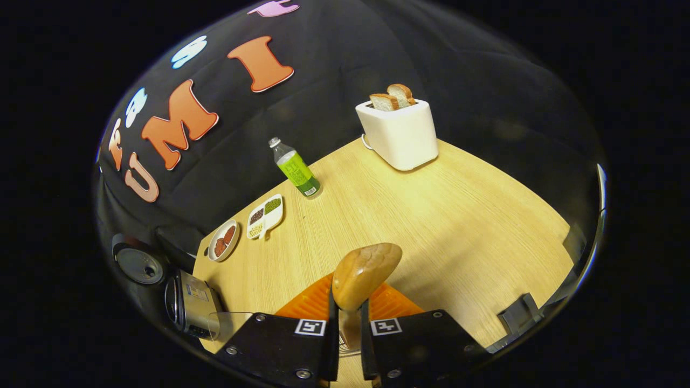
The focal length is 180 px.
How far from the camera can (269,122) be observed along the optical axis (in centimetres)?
54.3

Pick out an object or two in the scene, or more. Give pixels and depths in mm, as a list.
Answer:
- wooden spoon (365,275): 89 mm

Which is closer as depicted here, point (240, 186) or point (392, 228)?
point (392, 228)

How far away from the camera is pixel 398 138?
1.075 feet

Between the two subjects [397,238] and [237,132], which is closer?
[397,238]

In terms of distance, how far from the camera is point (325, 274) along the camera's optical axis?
0.30 m

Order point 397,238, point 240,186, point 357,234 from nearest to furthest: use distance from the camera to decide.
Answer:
1. point 397,238
2. point 357,234
3. point 240,186

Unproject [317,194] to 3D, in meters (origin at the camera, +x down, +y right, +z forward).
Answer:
(-0.010, -0.082, 0.487)

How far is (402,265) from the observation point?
0.25 meters

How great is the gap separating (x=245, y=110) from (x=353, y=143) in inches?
17.83

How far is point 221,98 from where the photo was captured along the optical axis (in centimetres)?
39.9

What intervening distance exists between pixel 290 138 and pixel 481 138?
796mm

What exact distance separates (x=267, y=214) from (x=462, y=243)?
53.2cm

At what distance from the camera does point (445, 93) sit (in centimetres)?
51.6

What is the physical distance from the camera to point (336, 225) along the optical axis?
0.38 metres

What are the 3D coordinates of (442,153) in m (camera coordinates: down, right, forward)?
(-0.133, 0.253, 0.392)

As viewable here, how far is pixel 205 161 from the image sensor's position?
0.52 meters

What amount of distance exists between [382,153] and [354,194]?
0.478 feet
